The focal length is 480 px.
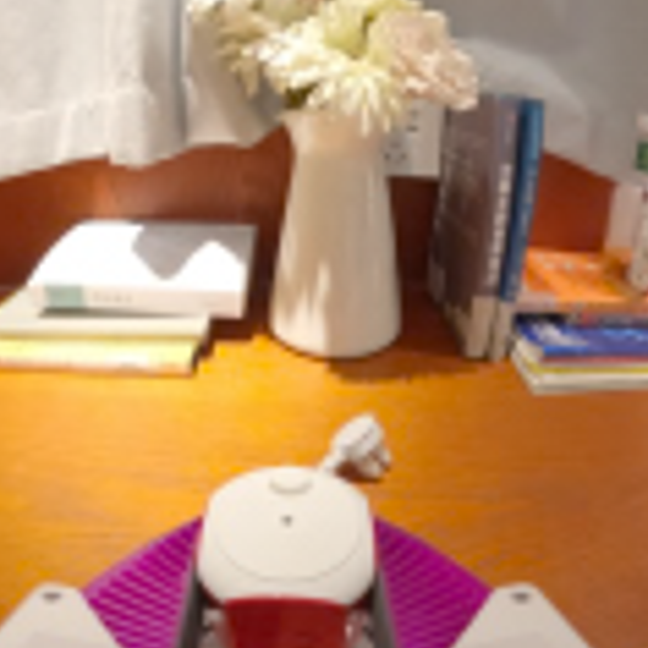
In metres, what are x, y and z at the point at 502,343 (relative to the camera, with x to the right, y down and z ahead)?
(0.169, 0.017, 0.433)

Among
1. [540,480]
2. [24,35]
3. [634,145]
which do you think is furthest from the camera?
[634,145]

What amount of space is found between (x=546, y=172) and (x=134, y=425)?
53.1cm

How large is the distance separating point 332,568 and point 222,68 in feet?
1.157

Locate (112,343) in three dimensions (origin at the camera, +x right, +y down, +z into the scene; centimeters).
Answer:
(-19.6, 1.7, 41.7)

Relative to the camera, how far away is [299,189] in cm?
40.3

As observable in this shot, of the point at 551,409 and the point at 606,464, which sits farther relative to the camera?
the point at 551,409

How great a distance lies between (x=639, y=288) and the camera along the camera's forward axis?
432mm

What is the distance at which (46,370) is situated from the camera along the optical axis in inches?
15.96

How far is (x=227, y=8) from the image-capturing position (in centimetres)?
27.6

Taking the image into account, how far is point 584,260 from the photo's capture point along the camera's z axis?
1.779 feet

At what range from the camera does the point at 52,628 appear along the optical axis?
73 millimetres

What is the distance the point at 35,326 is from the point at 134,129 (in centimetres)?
22.3

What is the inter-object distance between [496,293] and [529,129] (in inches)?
5.84

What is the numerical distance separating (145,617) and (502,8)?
621mm

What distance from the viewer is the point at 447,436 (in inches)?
13.68

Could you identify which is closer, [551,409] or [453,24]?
[551,409]

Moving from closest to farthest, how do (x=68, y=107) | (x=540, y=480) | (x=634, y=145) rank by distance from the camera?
(x=540, y=480) < (x=68, y=107) < (x=634, y=145)

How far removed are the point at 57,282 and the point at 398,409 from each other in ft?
1.124

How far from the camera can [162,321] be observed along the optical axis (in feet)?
1.416

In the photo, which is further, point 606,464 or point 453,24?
point 453,24

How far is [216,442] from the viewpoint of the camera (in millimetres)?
337

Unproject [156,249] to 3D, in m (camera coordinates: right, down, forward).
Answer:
(-0.175, -0.079, 0.482)
